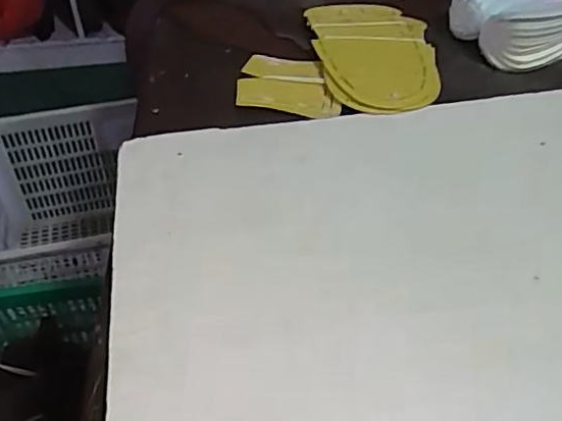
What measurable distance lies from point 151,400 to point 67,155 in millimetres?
1189

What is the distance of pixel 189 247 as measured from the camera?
1.143 feet

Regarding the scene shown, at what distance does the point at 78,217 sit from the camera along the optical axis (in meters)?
1.488

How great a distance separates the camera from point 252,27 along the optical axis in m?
0.577

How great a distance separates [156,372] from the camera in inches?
11.35

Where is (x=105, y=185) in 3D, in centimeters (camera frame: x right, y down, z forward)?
(-44.1, -6.4, 146.4)

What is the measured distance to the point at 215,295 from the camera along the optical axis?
320 millimetres

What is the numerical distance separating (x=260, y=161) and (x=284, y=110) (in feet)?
0.246

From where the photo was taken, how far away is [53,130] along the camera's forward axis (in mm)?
1303

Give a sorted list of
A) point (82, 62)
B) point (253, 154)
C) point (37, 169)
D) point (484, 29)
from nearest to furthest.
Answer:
1. point (253, 154)
2. point (484, 29)
3. point (37, 169)
4. point (82, 62)

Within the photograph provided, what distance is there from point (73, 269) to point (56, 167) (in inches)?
17.42

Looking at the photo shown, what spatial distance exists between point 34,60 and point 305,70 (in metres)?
1.740

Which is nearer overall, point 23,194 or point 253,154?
point 253,154

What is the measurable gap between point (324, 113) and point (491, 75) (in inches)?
6.21

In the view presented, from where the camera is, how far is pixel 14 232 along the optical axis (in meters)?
1.443

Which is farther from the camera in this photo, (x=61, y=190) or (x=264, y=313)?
(x=61, y=190)

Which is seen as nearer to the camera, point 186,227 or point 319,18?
point 186,227

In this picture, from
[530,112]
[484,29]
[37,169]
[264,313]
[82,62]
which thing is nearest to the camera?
[264,313]

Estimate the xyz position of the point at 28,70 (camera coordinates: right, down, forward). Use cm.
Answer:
(-85.0, -46.9, 195.7)

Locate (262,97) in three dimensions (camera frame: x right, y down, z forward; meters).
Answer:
(-0.015, -0.090, 0.469)

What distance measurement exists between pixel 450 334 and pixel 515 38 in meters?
0.298

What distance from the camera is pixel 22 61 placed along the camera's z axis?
1.940 m

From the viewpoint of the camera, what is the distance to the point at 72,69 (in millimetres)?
1996
